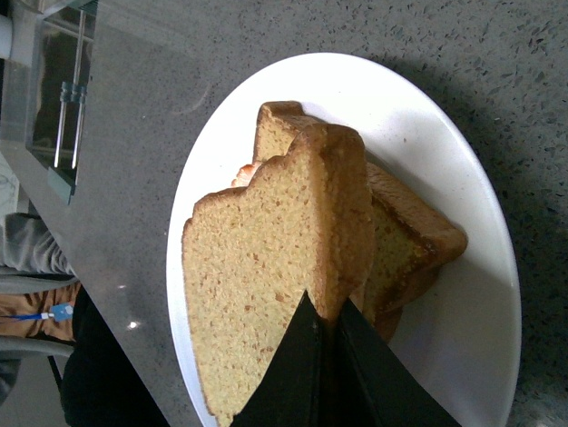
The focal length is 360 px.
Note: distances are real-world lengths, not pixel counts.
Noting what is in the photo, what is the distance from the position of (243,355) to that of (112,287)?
1.243 feet

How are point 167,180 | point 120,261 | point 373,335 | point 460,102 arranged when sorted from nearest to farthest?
point 373,335 < point 460,102 < point 167,180 < point 120,261

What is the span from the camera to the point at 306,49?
0.214 metres

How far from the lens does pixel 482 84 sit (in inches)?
5.51

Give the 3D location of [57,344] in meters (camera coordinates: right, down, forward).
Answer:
(-0.783, 0.454, 1.233)

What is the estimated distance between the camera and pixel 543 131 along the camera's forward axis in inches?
4.91

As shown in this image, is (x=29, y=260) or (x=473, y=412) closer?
(x=473, y=412)

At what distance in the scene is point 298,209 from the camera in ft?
0.317

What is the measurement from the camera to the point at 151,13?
1.303 feet

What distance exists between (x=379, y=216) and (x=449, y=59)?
0.079m

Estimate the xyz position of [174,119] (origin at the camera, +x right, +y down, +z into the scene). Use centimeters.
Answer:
(-10.4, -8.9, 34.3)

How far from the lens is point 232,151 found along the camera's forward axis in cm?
22.2

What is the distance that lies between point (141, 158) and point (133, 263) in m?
0.118

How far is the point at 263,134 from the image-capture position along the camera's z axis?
0.562 feet

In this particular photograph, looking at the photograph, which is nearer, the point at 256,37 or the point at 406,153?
the point at 406,153

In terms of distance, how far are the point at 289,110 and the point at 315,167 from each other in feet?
0.296

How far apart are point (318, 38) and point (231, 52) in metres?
0.092

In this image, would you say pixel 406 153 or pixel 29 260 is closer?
pixel 406 153

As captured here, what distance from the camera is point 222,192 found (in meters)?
0.149

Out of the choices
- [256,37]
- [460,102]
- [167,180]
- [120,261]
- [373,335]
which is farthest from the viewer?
[120,261]

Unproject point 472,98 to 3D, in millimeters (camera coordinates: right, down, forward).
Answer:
(75, -46, 143)

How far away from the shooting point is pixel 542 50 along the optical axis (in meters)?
0.126

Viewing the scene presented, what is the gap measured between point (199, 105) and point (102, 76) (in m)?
0.311
